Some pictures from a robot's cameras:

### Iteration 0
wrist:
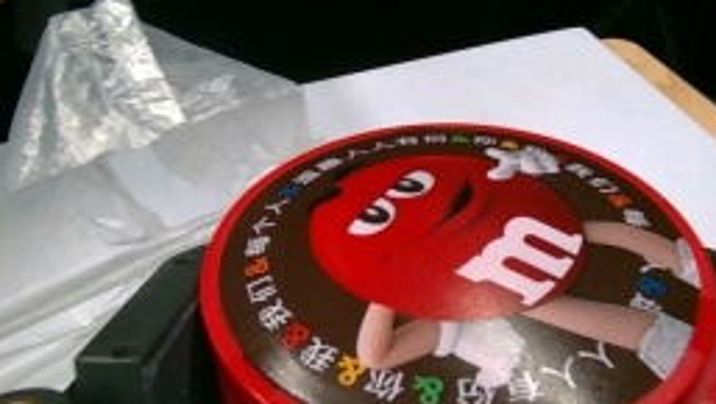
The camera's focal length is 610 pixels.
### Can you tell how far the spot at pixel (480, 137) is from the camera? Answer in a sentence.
The image puts the spot at pixel (480, 137) at a depth of 8.7 centimetres.

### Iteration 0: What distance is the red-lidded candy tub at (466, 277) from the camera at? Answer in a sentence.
The image puts the red-lidded candy tub at (466, 277) at a depth of 6.4 centimetres.

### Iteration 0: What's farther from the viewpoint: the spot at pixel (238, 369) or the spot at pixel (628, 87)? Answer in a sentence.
Comparing the spot at pixel (238, 369) with the spot at pixel (628, 87), the object at greater depth is the spot at pixel (628, 87).


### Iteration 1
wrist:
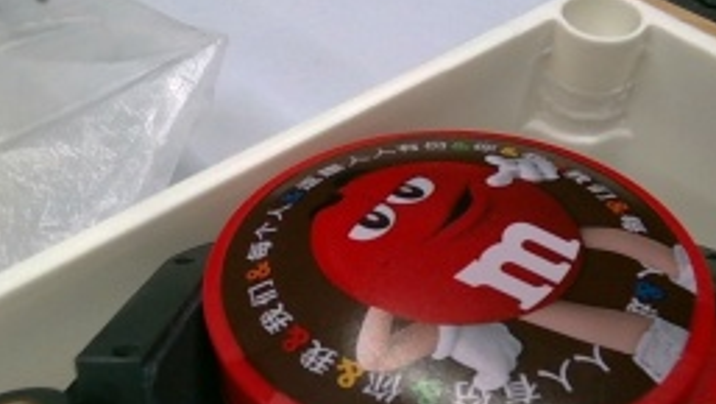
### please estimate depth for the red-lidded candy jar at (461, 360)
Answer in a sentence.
The estimated depth of the red-lidded candy jar at (461, 360) from the camera is 5.9 centimetres.

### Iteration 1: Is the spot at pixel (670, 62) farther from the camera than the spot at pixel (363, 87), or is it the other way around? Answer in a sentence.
Between the spot at pixel (670, 62) and the spot at pixel (363, 87), the object deeper in the scene is the spot at pixel (363, 87).

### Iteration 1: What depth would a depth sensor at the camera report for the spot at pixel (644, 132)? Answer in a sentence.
The distance from the camera to the spot at pixel (644, 132) comes out to 12.8 centimetres.

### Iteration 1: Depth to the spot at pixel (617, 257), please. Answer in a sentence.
In camera coordinates, the spot at pixel (617, 257) has a depth of 6.9 centimetres.

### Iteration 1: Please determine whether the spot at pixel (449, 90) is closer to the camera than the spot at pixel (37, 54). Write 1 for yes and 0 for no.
1

